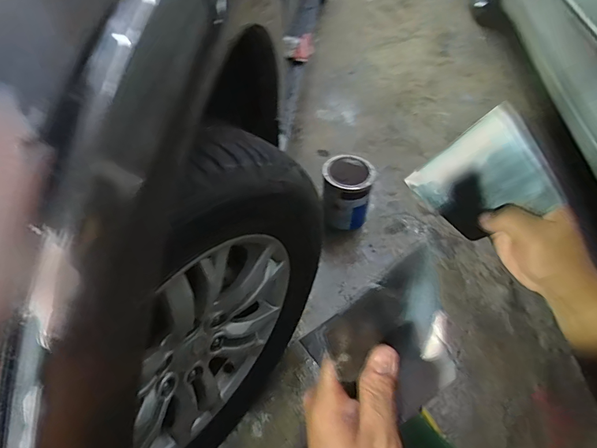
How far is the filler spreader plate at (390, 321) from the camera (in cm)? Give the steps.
Endpoints: (310, 356), (435, 259)
Real size ≈ 11.3 cm
Size in the image = √((435 - 310)² + (356 - 259)²) = 158 px
Focal length ≈ 390 px
Distance from the camera = focal length · real size / size in the image = 390 · 11.3 / 158 = 27.9 cm
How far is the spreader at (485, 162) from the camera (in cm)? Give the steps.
Endpoints: (424, 204), (525, 122)
Real size ≈ 12.3 cm
Size in the image = √((525 - 424)² + (204 - 122)²) = 130 px
Distance from the camera = focal length · real size / size in the image = 390 · 12.3 / 130 = 36.9 cm
